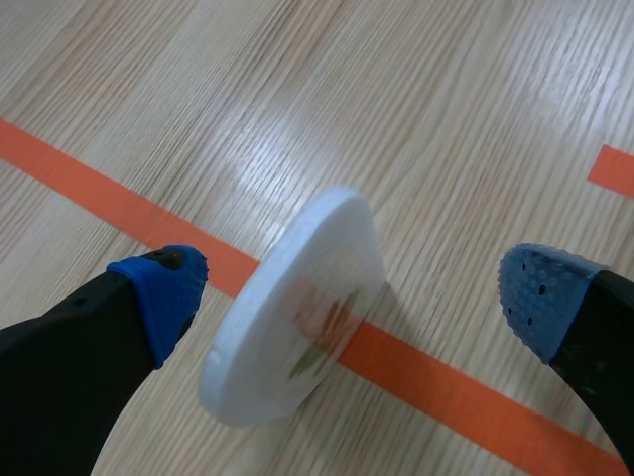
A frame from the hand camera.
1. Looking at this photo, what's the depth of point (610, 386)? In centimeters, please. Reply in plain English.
Seen from the camera, point (610, 386) lies at a depth of 7.7 centimeters.
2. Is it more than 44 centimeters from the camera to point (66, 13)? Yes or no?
no
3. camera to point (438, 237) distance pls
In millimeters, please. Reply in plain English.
The depth of point (438, 237) is 173 millimeters.
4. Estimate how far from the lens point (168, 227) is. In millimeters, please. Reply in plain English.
The depth of point (168, 227) is 204 millimeters.
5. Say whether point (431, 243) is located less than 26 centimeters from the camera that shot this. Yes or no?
yes
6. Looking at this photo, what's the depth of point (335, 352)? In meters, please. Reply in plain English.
The range from the camera to point (335, 352) is 0.159 meters.
